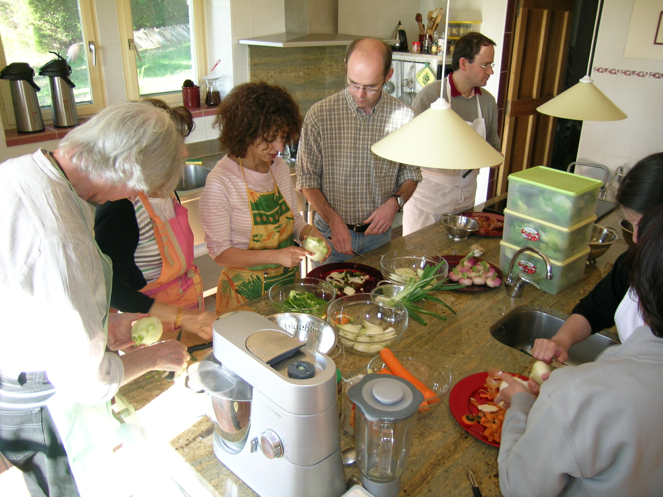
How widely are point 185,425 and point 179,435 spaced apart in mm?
33

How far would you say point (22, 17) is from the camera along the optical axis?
9.56 ft

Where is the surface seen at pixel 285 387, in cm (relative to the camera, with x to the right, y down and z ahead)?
(-9, 27, 95)

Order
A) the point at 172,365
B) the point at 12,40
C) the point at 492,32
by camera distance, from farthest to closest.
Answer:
the point at 492,32 → the point at 12,40 → the point at 172,365

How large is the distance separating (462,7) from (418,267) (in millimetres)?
3529

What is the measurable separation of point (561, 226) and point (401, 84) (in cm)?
336

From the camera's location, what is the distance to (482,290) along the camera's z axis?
2031 millimetres

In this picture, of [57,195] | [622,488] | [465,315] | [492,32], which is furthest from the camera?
[492,32]

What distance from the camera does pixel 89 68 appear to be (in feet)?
10.9

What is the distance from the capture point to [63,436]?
1.48m

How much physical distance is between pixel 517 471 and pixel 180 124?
5.65ft

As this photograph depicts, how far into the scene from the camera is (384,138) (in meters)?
1.49

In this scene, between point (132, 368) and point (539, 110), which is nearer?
point (132, 368)

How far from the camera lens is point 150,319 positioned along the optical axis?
158cm

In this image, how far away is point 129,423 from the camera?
54.4 inches

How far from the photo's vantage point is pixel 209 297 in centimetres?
370

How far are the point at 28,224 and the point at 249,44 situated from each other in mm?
3042

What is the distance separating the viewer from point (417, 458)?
4.07ft

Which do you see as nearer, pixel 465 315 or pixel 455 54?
pixel 465 315

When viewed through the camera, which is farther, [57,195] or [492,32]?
[492,32]

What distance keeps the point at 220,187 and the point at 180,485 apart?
113 cm

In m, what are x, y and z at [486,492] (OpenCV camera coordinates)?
(0.36, 0.57, 1.15)

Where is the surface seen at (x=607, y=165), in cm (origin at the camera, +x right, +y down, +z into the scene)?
(228, -69, 407)
